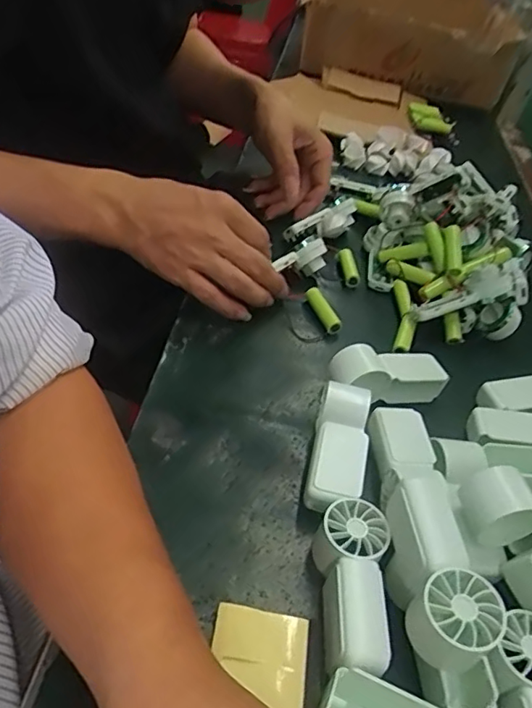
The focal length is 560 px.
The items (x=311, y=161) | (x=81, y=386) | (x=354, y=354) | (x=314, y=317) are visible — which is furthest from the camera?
(x=311, y=161)

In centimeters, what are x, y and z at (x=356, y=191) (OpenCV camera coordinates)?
(10.6, -19.2, 65.9)

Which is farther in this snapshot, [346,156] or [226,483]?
[346,156]

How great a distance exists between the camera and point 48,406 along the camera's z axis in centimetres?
29.4

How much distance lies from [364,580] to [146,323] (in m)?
0.327

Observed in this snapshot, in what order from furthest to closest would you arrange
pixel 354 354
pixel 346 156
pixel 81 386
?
1. pixel 346 156
2. pixel 354 354
3. pixel 81 386

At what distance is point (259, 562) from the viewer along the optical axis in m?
0.332

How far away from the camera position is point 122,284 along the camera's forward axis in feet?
1.757

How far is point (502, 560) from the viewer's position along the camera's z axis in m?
0.335

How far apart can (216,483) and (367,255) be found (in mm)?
322

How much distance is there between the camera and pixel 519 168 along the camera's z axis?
1.016m

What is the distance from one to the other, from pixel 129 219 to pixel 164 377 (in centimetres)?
13.8

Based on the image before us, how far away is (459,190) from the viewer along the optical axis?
549 mm

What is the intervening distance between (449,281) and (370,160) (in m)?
0.324

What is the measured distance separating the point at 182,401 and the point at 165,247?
5.23 inches

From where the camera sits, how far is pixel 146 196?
17.97 inches

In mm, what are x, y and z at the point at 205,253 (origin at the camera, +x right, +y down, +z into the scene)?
(-49, -81, 450)

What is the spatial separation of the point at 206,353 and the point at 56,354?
0.487 feet

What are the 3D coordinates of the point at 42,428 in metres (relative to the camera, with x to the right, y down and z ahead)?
(-0.112, 0.037, 0.281)

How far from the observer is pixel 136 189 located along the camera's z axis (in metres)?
0.459

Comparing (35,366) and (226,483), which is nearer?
(35,366)

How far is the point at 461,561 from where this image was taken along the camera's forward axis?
0.931 ft

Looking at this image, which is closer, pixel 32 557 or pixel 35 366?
pixel 32 557
